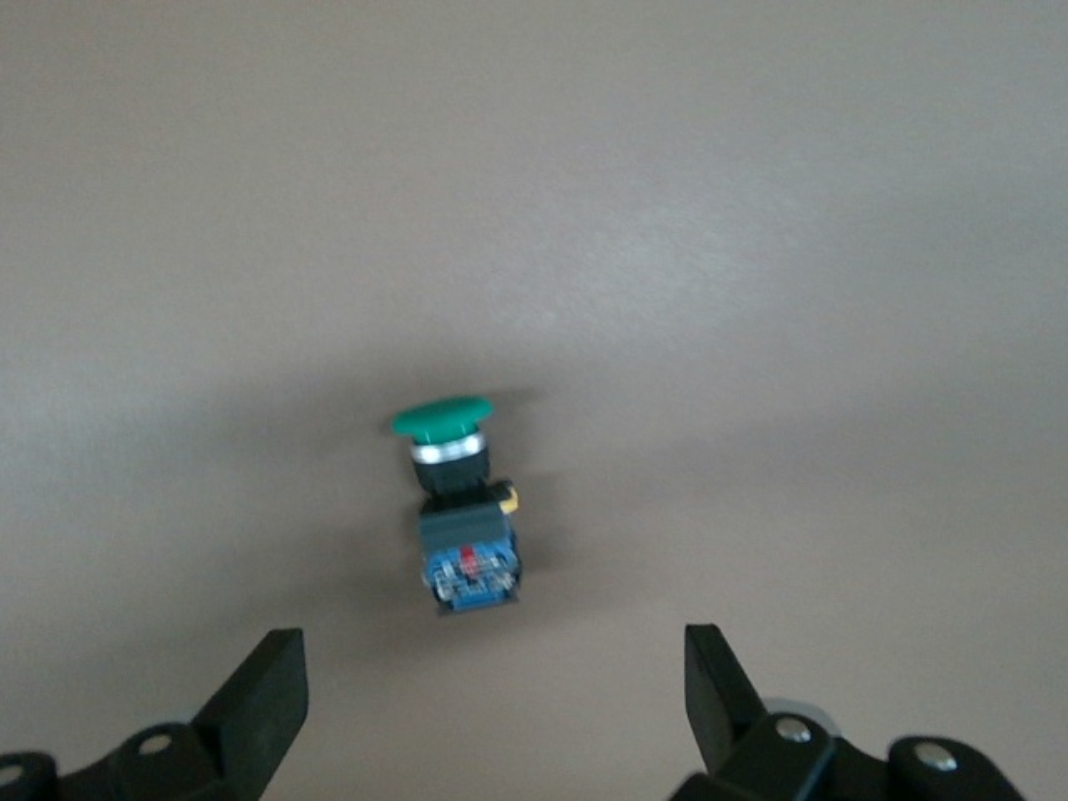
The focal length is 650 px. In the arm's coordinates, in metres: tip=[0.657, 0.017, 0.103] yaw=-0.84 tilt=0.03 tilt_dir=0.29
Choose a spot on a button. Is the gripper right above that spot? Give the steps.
Button: at (454, 499)
Spot straight below the gripper: (504, 541)
Error right in the picture ≈ -0.020 m
Error up in the picture ≈ 0.015 m
Picture right, in the arm's axes = (cos(yaw), sin(yaw)) = (cos(-0.84), sin(-0.84)) = (0.667, -0.745)
Picture up, in the arm's axes = (-sin(yaw), cos(yaw)) = (0.745, 0.667)
Move = error right * picture right + error up * picture up = -0.020 * (0.667, -0.745) + 0.015 * (0.745, 0.667) = (-0.002, 0.025) m
New position = tip + move = (0.657, 0.017) + (-0.002, 0.025) = (0.655, 0.042) m
Length of the move = sqrt((-0.002)^2 + 0.025^2) = 0.025 m
Lined up (within 0.02 m)? 0.025 >= 0.02, so no
